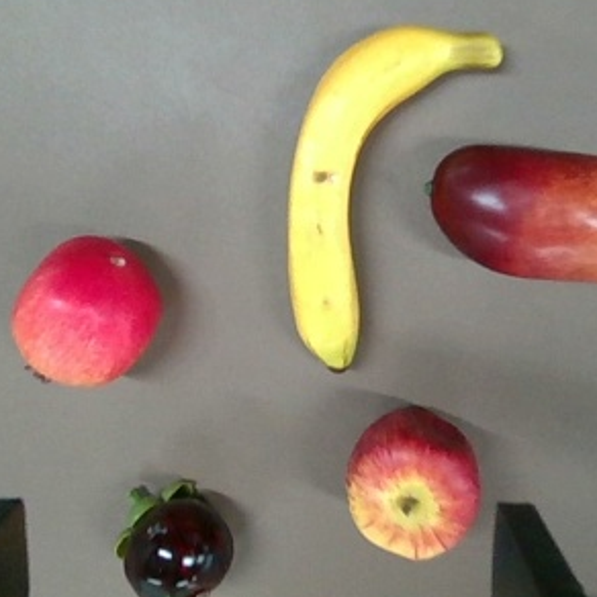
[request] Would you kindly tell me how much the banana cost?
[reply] I'm sorry, but I can't tell its price from the photo.
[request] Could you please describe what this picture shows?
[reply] Several pieces of fruit or look-alikes, including a yellow banana, reddish round ones, a long dark red one and a dark glossy one with green leaves, lie spread out on a plain grey surface, with dark gripper tips at the bottom edges.
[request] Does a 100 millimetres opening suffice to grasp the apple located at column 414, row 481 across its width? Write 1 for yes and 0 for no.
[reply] 1
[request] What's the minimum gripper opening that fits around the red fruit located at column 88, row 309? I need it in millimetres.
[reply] About 81 millimetres, judging by the image.
